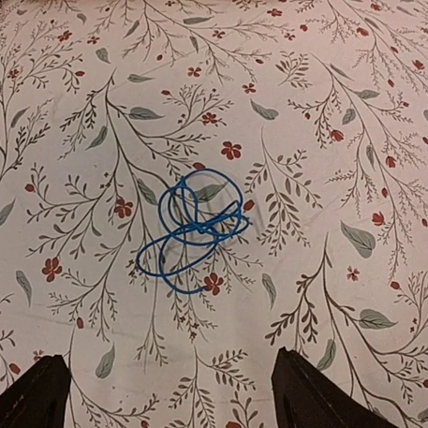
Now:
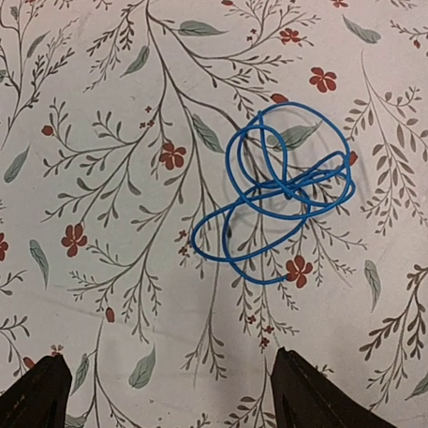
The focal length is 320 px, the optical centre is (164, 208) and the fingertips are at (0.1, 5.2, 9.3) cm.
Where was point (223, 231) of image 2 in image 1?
[159, 259]
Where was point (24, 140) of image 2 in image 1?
[10, 194]
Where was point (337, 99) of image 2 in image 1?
[241, 164]
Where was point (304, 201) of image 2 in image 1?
[215, 235]
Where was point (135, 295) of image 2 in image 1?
[98, 307]
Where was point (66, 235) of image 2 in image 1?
[45, 266]
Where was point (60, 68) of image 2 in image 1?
[39, 139]
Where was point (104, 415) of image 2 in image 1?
[77, 404]
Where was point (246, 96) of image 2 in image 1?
[176, 165]
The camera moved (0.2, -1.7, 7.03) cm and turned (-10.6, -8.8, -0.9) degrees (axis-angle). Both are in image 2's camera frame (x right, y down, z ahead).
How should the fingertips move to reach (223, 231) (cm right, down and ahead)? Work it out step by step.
Same point in image 1: (159, 259)
Lens distortion: small
Corrected for the turn = (159, 259) rotated by (10.6, 8.8, 0.9) degrees = (208, 200)
Shift in y = 200 - 231 = -31 px
Pixels from centre = 200 - 208 = -8 px
Depth = (focal length * move down - pixels from centre * move ahead) / shift = (320 * (-1.7) - (-8) * 7.03) / (-31) = (-544 - (-56.24)) / (-31) = -487.76 / (-31) = 15.7 cm
Right of the camera = (x - centre x) * depth / focal length = (223 - 164) * 15.7 / 320 = 2.9 cm
Down from the camera = (y - centre y) * depth / focal length = (231 - 208) * 15.7 / 320 = 1.1 cm
From the fingertips = (right, down, depth) - fingertips = (2.9, 1.1, 15.7) - (0.1, 5.2, 9.3) = (2.8, -4.1, 6.4) cm
Between the fingers? no
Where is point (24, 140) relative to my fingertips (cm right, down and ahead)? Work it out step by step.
Same point in image 1: (10, 194)
Lens distortion: too large to triangulate
Depth ~ 20.6 cm
Right of the camera ~ -9.8 cm
Down from the camera ~ -4.8 cm
From the fingertips = (right, down, depth) - fingertips = (-9.8, -4.8, 20.6) - (0.1, 5.2, 9.3) = (-9.9, -10.0, 11.3) cm
Between the fingers? no
